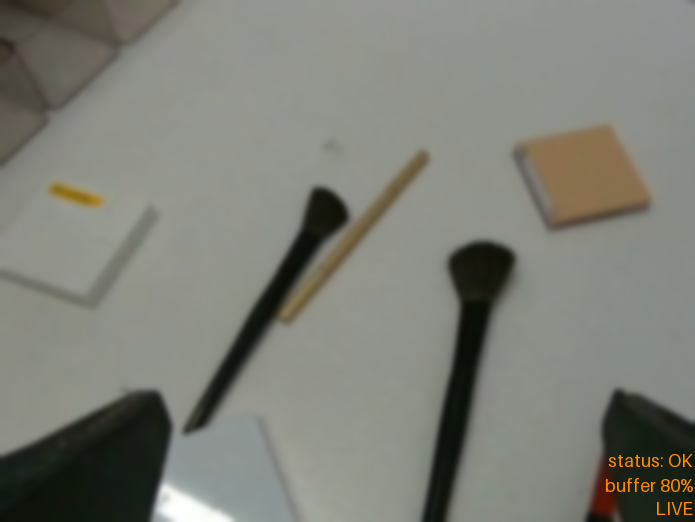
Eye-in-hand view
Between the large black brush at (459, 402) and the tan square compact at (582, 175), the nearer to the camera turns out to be the large black brush.
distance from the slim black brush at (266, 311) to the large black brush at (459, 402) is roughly 0.12 m
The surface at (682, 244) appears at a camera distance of 0.43 m.
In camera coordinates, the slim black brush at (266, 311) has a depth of 0.42 m.
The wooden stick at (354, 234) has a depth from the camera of 0.45 m.
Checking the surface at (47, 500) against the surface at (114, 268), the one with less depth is the surface at (47, 500).
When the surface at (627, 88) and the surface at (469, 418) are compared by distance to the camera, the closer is the surface at (469, 418).
